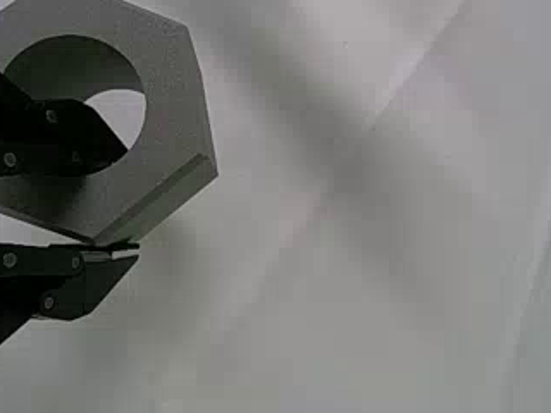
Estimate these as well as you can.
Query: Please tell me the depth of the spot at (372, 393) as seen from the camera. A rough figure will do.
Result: Around 31 centimetres.
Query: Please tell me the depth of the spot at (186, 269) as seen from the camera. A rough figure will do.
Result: Around 27 centimetres.
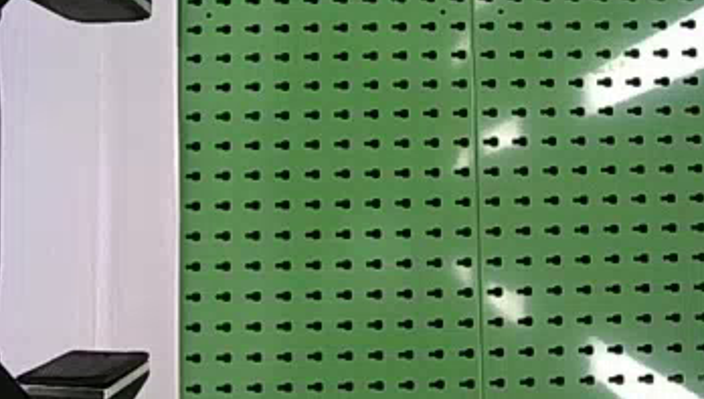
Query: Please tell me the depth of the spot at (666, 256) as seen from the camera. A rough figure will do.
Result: Around 69 centimetres.
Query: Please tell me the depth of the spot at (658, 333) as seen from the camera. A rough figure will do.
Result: Around 68 centimetres.
